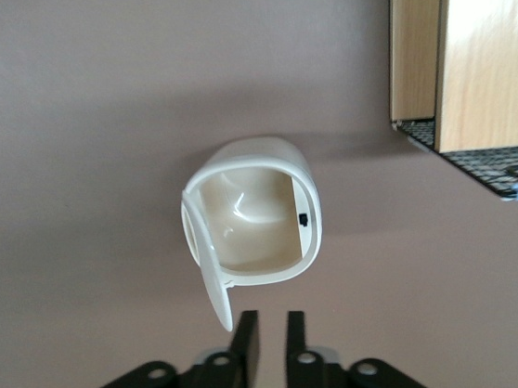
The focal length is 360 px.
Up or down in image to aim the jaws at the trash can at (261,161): up
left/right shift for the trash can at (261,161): left by 1.0 inches
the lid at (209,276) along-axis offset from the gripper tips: 6.6 inches
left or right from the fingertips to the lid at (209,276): left
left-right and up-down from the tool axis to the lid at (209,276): left by 2.9 inches; down by 1.6 inches
